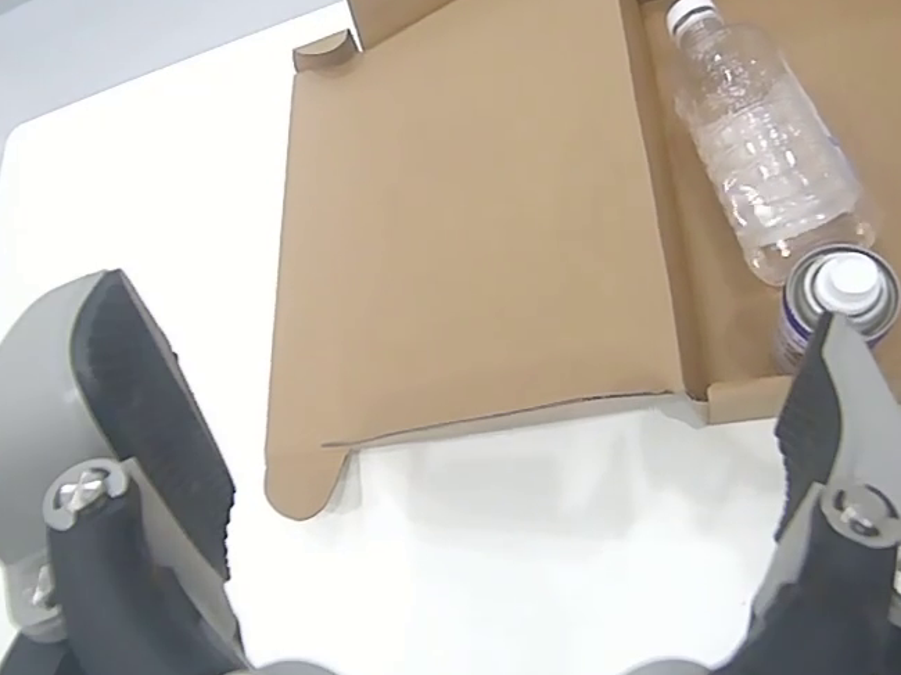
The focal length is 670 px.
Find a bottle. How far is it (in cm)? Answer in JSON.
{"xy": [779, 172], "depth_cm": 33.6}
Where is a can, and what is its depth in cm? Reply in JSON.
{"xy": [854, 283], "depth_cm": 25.8}
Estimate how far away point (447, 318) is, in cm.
38.9
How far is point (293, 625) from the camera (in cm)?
38.6
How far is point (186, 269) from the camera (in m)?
0.505
